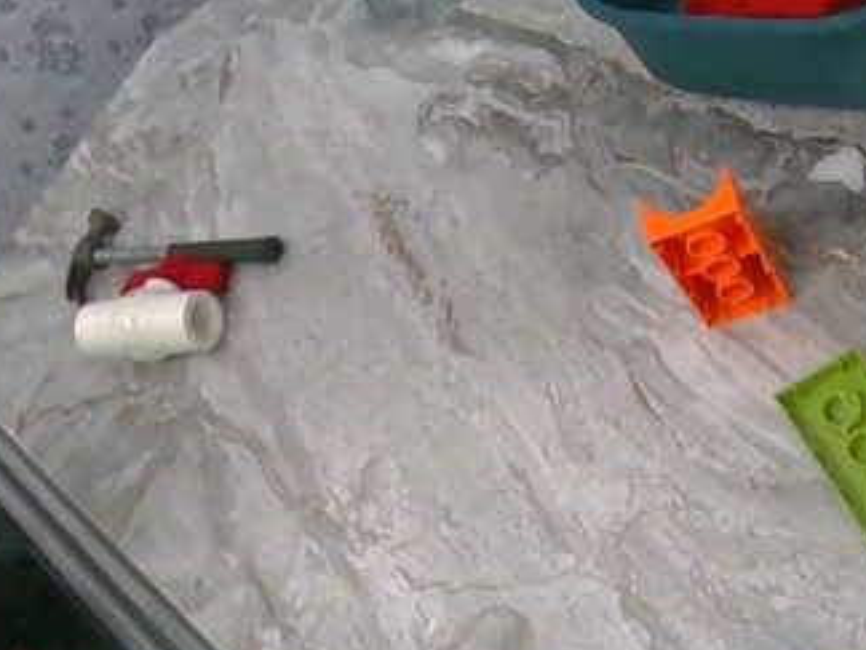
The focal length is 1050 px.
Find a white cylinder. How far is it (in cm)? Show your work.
Location: (156, 325)
Edge pixels: (149, 284), (149, 359)
Apparent size = 359 − 284 = 75 px
Physical size ≈ 3.9 cm
Depth = focal length × physical size / apparent size = 1050 × 3.9 / 75 = 54.6 cm
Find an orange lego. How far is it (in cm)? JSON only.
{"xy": [714, 247], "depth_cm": 35.0}
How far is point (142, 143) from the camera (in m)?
0.694
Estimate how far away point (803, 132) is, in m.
0.406
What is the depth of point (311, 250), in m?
0.542
